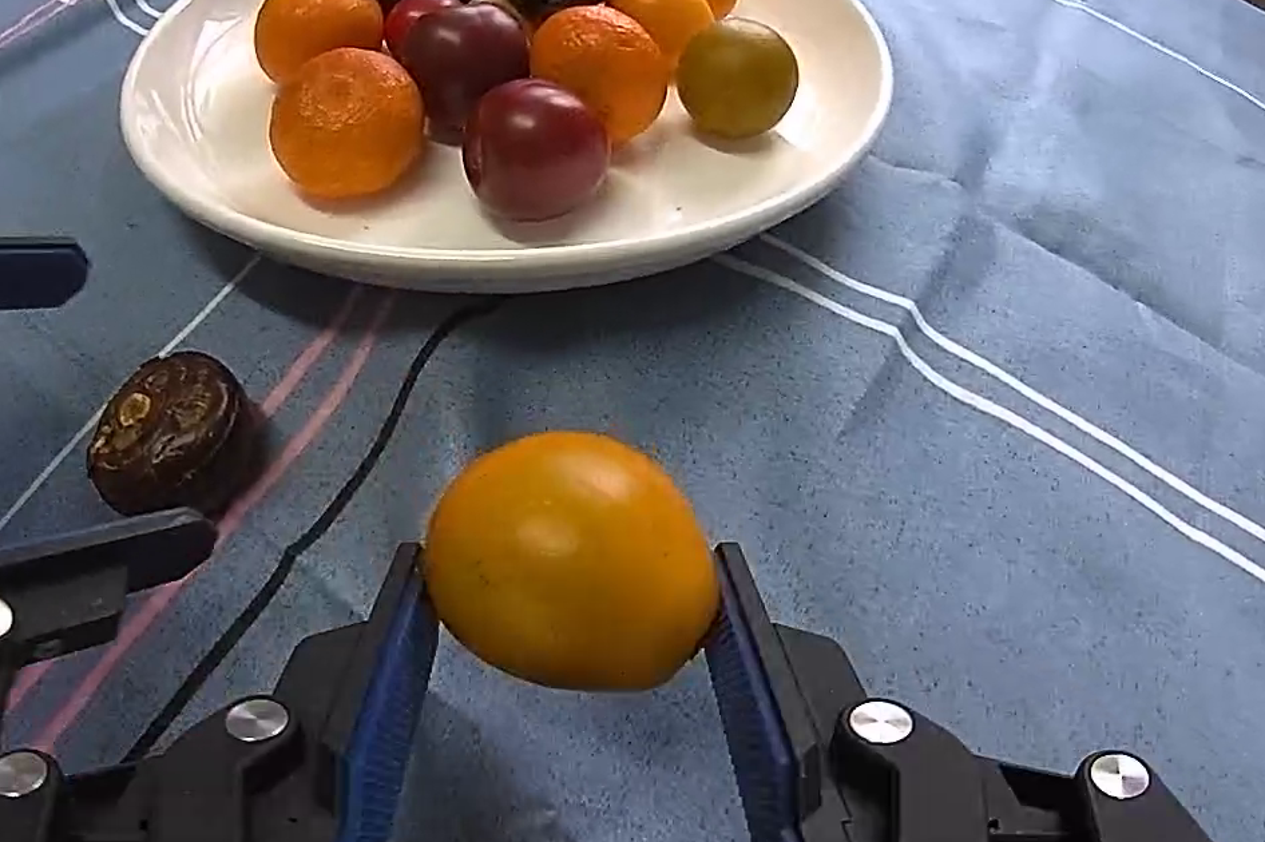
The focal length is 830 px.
Where in the image can you see an orange tomato? Not visible? Then just say absent.
Answer: <570, 560>
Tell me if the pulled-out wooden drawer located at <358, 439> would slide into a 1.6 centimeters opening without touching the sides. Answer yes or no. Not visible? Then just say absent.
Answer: absent
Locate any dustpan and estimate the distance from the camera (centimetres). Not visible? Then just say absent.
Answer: absent
